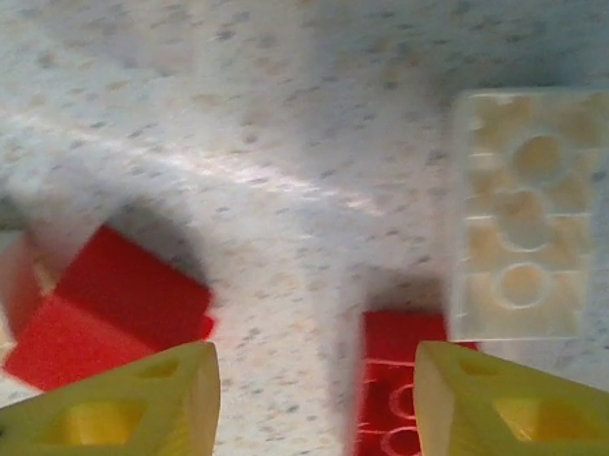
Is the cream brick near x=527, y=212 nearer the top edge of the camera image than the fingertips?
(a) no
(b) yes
(b)
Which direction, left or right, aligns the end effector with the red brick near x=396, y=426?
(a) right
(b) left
(a)
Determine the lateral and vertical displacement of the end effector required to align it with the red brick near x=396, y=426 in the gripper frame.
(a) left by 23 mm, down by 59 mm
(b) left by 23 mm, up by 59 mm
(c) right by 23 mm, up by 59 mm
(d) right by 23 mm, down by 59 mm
(d)
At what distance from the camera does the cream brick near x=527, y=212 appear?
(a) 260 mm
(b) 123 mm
(b)
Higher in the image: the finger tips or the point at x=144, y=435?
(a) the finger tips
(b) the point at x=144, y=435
(a)
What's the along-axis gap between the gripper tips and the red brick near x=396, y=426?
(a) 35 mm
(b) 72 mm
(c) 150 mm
(a)
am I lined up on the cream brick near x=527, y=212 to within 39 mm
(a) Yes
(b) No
(b)
